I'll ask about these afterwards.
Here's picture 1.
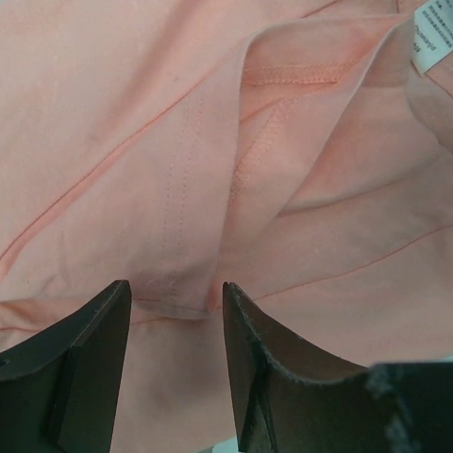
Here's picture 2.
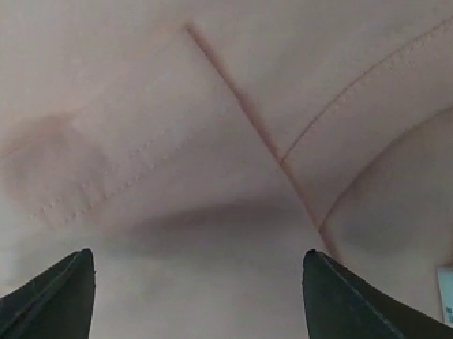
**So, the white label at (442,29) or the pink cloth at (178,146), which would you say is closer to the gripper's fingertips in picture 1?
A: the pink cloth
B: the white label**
A: the pink cloth

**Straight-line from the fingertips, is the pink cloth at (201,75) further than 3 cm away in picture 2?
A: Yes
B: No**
A: Yes

